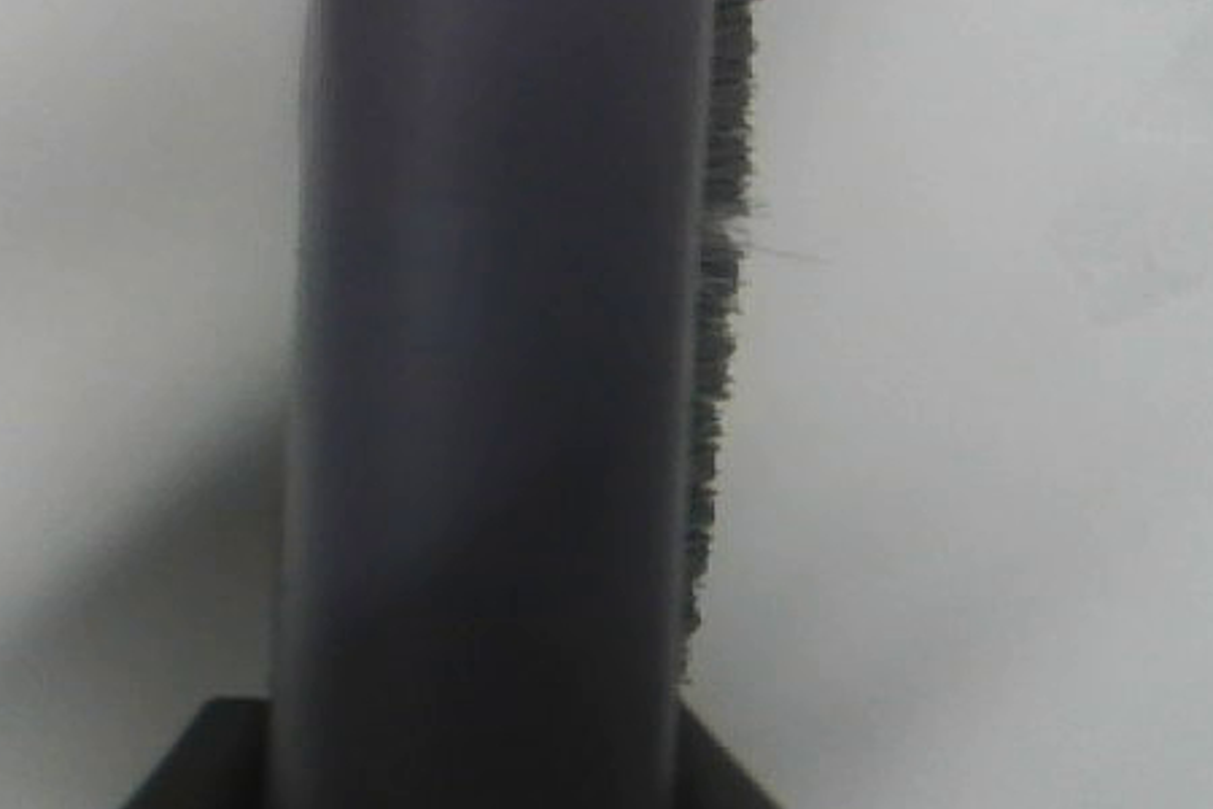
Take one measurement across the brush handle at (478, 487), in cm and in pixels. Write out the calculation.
Physical span ≈ 2.9 cm
Edge pixels: (291, 477), (684, 498)
Span in pixels = √((684 - 291)² + (498 - 477)²) = 394 px
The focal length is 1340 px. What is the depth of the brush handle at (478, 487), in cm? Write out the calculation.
Distance = focal length × physical span / span in pixels = 1340 × 2.9 / 394 = 9.9 cm
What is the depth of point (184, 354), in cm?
15.4
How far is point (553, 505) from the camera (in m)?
0.09
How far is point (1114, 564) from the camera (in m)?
0.21
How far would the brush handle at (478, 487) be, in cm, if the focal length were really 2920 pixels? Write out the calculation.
Distance = focal length × physical span / span in pixels = 2920 × 2.9 / 394 = 21.5 cm
